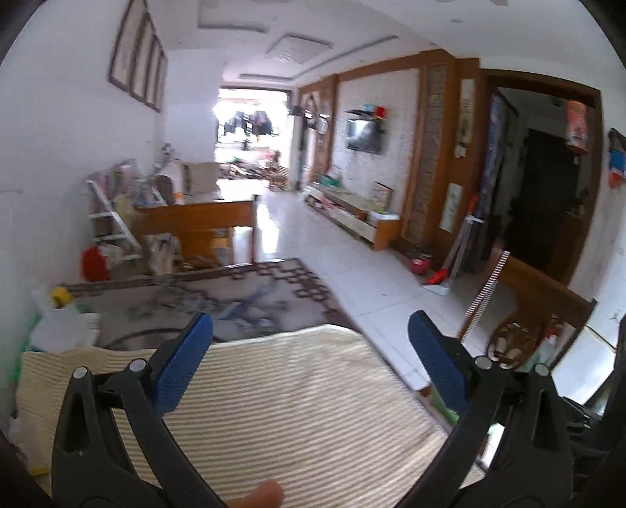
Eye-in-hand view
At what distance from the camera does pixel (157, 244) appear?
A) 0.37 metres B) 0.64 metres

B

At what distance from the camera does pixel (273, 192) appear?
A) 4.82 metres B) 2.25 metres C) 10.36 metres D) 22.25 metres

A

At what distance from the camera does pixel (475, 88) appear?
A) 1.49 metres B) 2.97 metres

A

